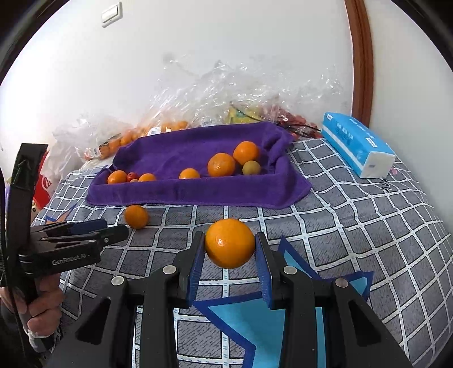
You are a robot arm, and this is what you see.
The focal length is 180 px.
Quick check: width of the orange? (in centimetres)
3.3
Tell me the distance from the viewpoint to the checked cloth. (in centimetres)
16.6
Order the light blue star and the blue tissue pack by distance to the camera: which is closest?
light blue star
